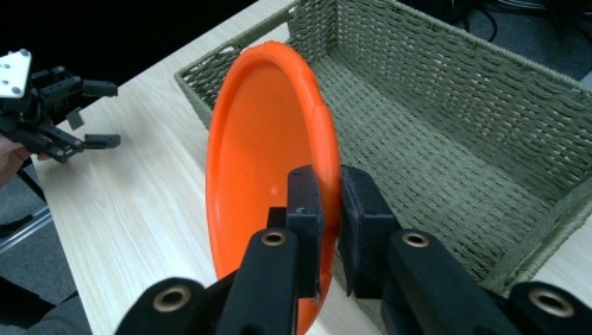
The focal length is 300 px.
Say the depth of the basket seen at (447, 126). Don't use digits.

Three hundred ninety-nine millimetres

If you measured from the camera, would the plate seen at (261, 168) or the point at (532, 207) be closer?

The plate seen at (261, 168)

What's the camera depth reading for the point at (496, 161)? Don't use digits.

Three hundred sixty-four millimetres

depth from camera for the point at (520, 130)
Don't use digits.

Three hundred thirty-six millimetres

